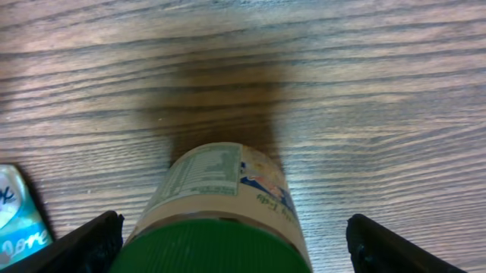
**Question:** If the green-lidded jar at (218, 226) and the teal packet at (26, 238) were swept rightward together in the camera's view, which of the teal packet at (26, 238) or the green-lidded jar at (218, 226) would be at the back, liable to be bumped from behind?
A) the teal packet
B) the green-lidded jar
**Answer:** A

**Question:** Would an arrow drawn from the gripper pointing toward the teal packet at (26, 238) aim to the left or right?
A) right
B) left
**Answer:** B

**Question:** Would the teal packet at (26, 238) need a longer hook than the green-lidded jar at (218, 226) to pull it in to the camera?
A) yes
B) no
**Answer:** A

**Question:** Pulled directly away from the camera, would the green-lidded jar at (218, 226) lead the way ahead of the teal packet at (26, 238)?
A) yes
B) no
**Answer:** B

